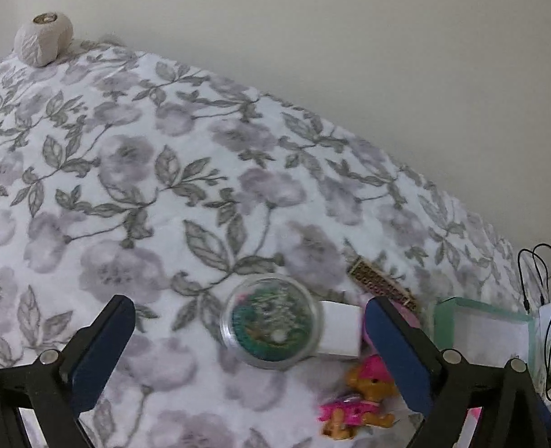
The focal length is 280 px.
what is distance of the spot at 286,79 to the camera approx. 36.8 cm
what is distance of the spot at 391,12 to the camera approx. 24.5 cm
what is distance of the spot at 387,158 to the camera approx. 35.6 cm
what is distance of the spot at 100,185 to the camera approx. 22.8 cm
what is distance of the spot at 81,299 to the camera approx. 17.6 cm
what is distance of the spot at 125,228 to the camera approx. 21.6 cm
